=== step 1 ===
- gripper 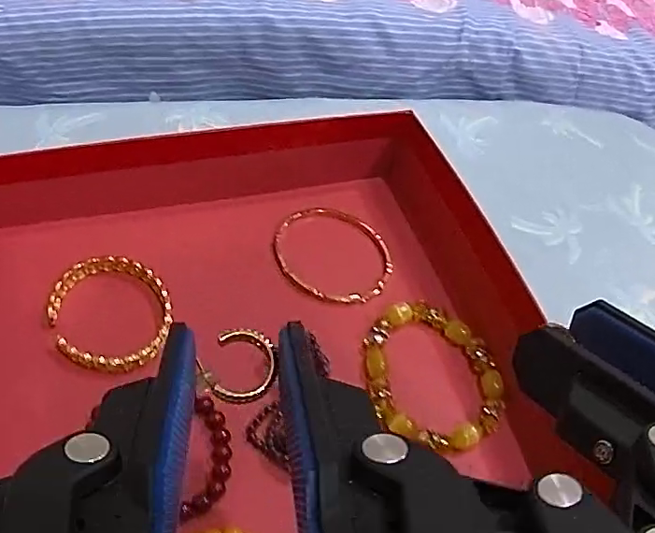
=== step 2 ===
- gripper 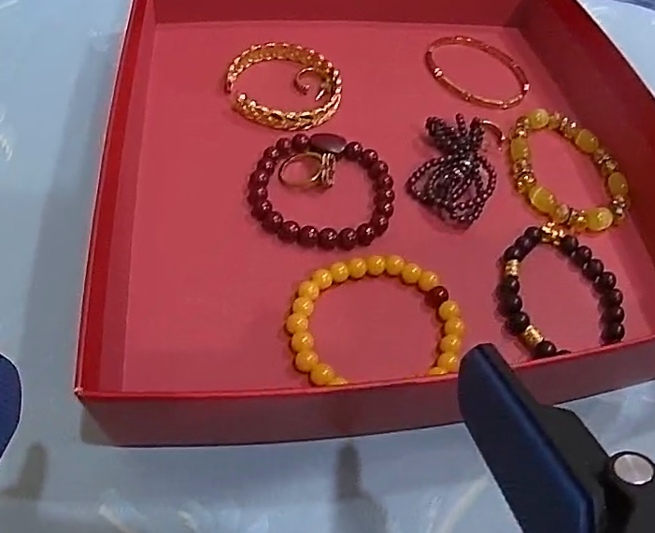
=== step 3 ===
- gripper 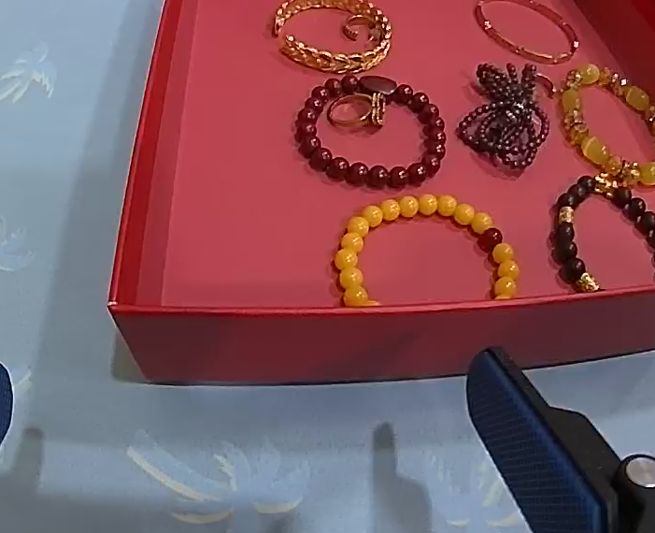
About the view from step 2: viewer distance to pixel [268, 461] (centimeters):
17.8
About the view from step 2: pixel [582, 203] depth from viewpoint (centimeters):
25.6
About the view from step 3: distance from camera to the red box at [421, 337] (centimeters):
14.5
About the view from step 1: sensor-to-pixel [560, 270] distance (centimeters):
31.0
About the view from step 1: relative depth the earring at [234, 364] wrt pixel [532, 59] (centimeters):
-17.4
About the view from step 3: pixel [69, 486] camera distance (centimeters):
14.7
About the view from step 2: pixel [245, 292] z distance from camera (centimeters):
21.0
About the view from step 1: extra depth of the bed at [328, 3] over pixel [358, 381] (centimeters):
13.9
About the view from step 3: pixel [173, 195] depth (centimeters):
20.3
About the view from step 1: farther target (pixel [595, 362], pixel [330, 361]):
pixel [330, 361]
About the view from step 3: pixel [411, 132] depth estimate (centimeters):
23.2
